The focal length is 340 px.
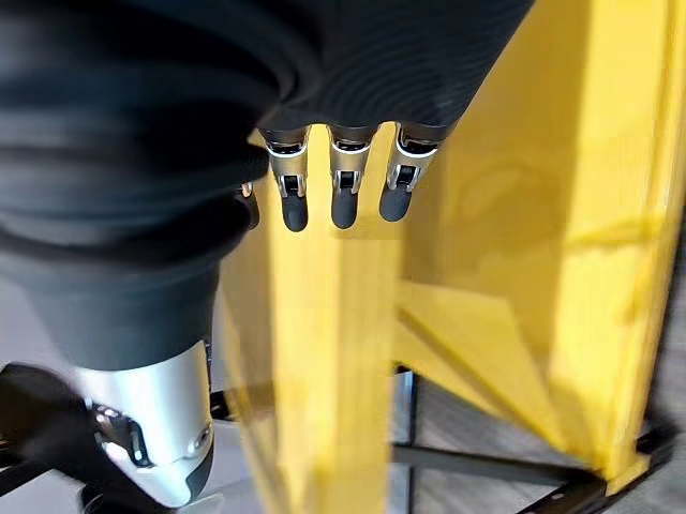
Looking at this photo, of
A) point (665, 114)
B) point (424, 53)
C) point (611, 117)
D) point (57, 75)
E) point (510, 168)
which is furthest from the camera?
point (510, 168)

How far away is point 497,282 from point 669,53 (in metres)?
0.297

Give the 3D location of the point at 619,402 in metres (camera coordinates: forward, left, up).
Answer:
(0.364, -0.315, -0.139)

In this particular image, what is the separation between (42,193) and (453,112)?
8.2cm

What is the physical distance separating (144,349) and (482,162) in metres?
0.539

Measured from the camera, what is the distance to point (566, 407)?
1.362 ft

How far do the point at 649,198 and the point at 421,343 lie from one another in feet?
1.347

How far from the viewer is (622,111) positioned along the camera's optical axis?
343 mm

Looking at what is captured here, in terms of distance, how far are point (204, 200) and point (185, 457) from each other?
67 mm

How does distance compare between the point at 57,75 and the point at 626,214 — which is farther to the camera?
the point at 626,214

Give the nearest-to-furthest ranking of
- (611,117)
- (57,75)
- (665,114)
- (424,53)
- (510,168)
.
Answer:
(57,75) < (424,53) < (665,114) < (611,117) < (510,168)

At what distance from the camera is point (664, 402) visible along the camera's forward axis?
46.6 centimetres

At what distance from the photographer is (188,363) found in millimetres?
75

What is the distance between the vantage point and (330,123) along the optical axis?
0.261ft

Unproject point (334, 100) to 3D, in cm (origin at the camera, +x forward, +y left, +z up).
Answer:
(6.9, -0.2, 3.5)

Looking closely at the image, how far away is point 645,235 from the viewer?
333 mm

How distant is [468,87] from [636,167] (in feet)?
1.272

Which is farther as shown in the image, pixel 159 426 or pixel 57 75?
pixel 159 426

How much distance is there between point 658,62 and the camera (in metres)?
0.312

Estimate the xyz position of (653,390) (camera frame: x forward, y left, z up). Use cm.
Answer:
(47.4, -46.2, -16.5)

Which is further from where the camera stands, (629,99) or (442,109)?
(629,99)

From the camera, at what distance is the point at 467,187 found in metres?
0.530

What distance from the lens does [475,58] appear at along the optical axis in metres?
0.064
